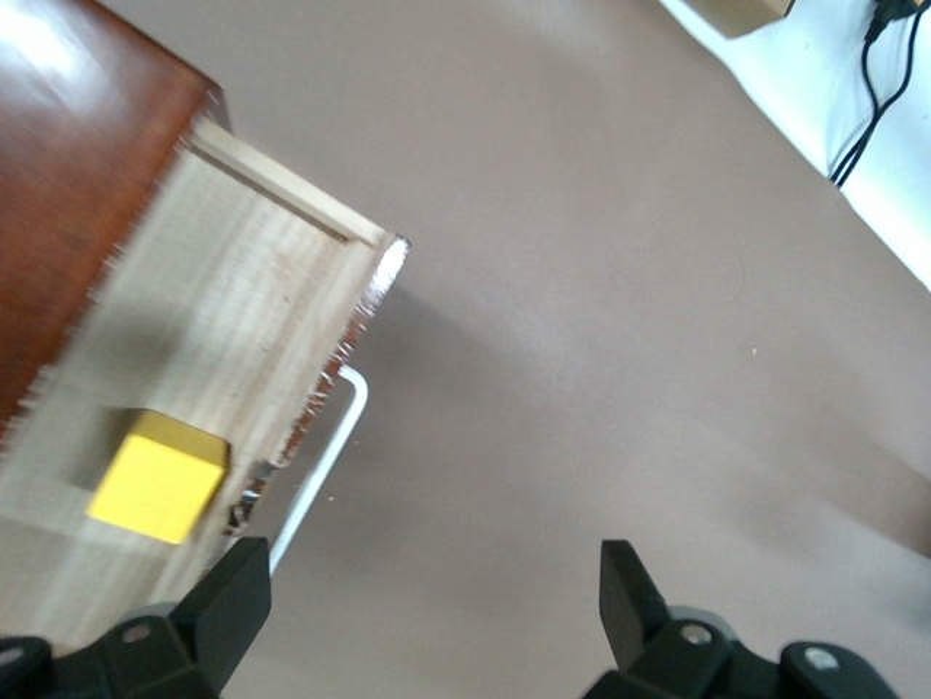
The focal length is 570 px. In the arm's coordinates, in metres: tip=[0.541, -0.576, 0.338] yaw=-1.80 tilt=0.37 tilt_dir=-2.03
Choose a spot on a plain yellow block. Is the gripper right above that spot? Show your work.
Plain yellow block: pixel (157, 476)
Where the gripper would land: (315, 367)
Offset right in the picture ~ -0.099 m
Offset up in the picture ~ -0.020 m
Picture right, in the arm's axes = (cos(yaw), sin(yaw)) = (cos(-1.80), sin(-1.80)) = (-0.227, -0.974)
Picture up, in the arm's axes = (-sin(yaw), cos(yaw)) = (0.974, -0.227)
Move = offset right * picture right + offset up * picture up = -0.099 * (-0.227, -0.974) + (-0.020) * (0.974, -0.227) = (0.003, 0.101) m
New position = tip + move = (0.541, -0.576) + (0.003, 0.101) = (0.544, -0.475) m
Length of the move = sqrt(0.003**2 + 0.101**2) = 0.101 m
Lined up (within 0.02 m)? 0.101 >= 0.02, so no
